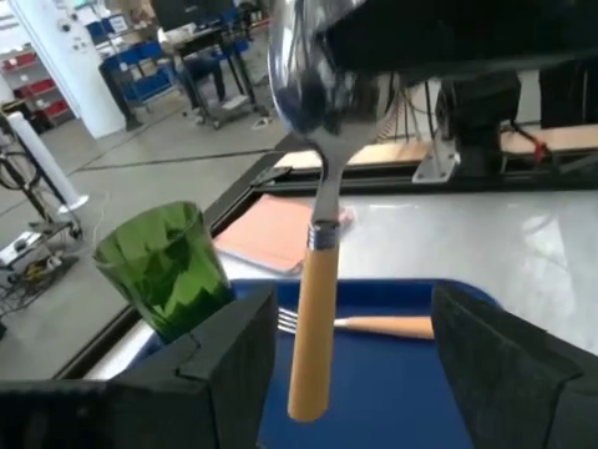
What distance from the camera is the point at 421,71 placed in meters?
0.121

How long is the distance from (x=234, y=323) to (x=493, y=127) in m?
0.478

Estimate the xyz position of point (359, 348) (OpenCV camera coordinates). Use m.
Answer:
(0.055, 0.112, 0.360)

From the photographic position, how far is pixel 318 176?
67.9cm

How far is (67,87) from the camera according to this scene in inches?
217.98

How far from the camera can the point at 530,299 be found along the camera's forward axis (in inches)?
13.58

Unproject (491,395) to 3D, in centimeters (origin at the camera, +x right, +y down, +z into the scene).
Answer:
(3.7, 3.3, 7.5)

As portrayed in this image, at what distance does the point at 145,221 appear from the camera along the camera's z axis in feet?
1.207

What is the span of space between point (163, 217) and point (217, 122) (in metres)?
4.721

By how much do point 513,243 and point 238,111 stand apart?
4.877 m

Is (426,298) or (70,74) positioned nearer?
(426,298)

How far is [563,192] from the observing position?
1.486 feet

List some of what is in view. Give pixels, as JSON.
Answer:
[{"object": "small spoon", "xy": [318, 251]}]

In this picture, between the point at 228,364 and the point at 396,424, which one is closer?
the point at 228,364

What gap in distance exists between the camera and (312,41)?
0.386ft

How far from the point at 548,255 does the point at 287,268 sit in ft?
0.926

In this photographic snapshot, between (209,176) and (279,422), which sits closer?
(279,422)

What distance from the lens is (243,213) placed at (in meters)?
0.677
